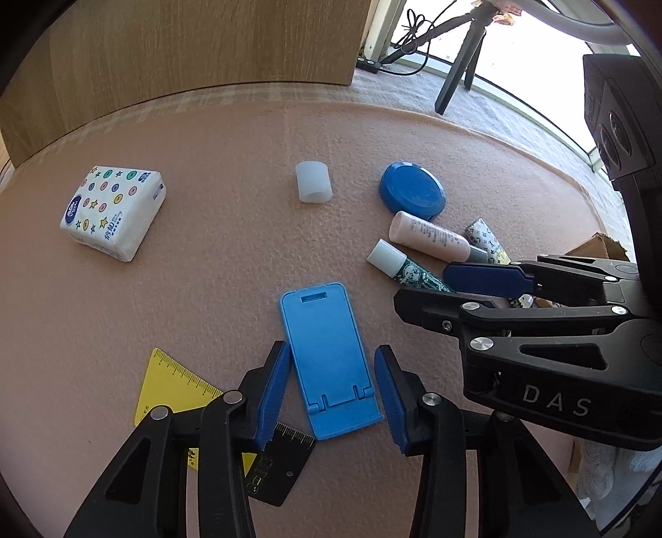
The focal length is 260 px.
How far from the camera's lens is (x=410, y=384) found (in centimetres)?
8.5

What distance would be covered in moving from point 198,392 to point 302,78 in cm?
29.9

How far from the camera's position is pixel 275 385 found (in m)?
0.09

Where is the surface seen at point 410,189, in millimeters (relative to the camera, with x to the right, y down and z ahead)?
(53, -64, 162)

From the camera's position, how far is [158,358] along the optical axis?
0.360 ft

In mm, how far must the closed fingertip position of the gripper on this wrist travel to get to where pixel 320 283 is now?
36

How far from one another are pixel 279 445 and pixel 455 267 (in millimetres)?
141

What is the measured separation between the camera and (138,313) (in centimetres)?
11.5

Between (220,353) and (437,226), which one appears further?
(437,226)

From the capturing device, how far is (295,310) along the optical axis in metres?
0.13

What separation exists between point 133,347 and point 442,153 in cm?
28.9

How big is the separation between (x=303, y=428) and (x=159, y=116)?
0.952 feet

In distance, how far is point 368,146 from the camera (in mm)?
188

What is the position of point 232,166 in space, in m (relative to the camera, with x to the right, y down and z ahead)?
(-0.071, -0.083, 0.158)

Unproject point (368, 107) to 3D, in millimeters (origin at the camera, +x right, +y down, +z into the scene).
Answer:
(36, -172, 208)

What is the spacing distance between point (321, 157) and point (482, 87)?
440 millimetres

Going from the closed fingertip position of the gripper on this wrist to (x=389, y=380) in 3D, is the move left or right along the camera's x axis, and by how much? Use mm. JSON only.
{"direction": "right", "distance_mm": 22}

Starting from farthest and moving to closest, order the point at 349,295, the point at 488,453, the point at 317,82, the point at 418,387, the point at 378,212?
the point at 317,82 → the point at 378,212 → the point at 349,295 → the point at 418,387 → the point at 488,453

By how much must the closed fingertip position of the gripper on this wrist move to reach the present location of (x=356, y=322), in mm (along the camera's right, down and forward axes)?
(13, -13, 7)

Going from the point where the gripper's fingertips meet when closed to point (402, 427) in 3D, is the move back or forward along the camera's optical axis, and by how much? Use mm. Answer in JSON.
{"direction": "back", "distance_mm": 63}

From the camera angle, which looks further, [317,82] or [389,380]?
[317,82]

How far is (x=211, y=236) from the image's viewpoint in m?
0.14

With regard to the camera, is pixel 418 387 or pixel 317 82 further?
pixel 317 82

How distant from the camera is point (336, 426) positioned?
4.46 inches

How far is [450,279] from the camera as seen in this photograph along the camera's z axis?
148 mm

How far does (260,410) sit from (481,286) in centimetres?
13.2

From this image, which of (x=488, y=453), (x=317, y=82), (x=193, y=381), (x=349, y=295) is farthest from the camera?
(x=317, y=82)
